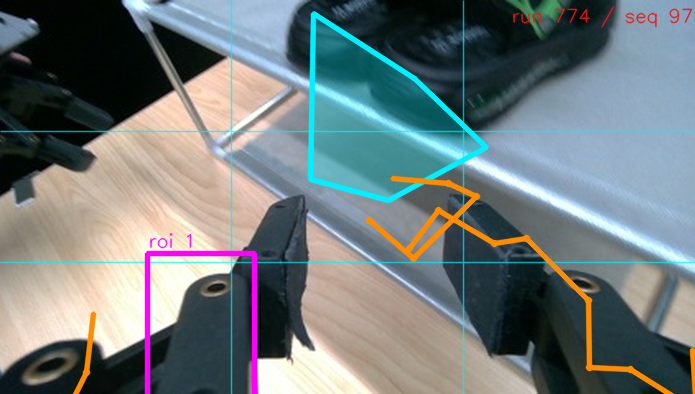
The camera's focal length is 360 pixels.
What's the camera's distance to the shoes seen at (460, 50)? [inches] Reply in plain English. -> The distance between the lens and the shoes seen at (460, 50) is 7.2in.
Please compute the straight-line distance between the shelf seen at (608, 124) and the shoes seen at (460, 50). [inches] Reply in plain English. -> The actual distance between the shelf seen at (608, 124) and the shoes seen at (460, 50) is close to 3.2in.
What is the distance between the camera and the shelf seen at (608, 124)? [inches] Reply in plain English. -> Along the camera's viewing axis, the shelf seen at (608, 124) is 6.9in out.
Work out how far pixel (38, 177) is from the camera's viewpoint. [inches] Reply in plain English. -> From the viewpoint of this photo, pixel (38, 177) is 18.9in away.
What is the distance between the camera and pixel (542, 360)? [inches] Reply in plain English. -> The picture puts pixel (542, 360) at a depth of 2.8in.
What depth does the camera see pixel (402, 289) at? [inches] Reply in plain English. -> Measured from the camera, pixel (402, 289) is 13.0in away.
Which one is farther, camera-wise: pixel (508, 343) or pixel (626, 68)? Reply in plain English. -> Seen from the camera, of pixel (508, 343) and pixel (626, 68) the further one is pixel (626, 68).
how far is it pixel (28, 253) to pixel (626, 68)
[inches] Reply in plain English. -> The distance of pixel (28, 253) from pixel (626, 68) is about 22.7in.
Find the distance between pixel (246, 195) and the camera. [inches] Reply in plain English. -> The distance from the camera to pixel (246, 195) comes out to 16.4in.
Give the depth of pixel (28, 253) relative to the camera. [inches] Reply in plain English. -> Pixel (28, 253) lies at roughly 15.9in from the camera.
